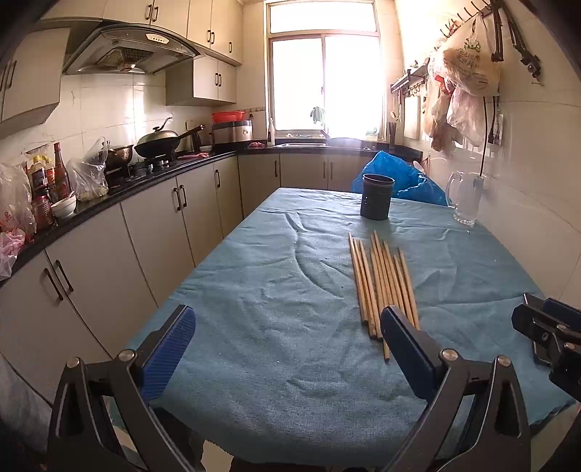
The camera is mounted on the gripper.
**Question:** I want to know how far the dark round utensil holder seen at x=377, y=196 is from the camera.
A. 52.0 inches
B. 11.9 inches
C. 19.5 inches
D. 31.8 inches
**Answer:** C. 19.5 inches

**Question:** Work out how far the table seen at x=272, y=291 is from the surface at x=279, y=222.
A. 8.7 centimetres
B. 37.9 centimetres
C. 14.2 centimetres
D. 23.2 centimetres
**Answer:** D. 23.2 centimetres

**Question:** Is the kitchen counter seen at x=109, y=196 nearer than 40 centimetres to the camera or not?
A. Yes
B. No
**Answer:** B. No

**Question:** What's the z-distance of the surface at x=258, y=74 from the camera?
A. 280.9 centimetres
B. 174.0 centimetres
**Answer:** B. 174.0 centimetres

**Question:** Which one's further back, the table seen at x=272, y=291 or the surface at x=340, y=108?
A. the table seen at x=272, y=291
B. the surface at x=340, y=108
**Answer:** B. the surface at x=340, y=108

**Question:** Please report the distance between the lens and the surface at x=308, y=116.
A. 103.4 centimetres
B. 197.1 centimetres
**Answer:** B. 197.1 centimetres

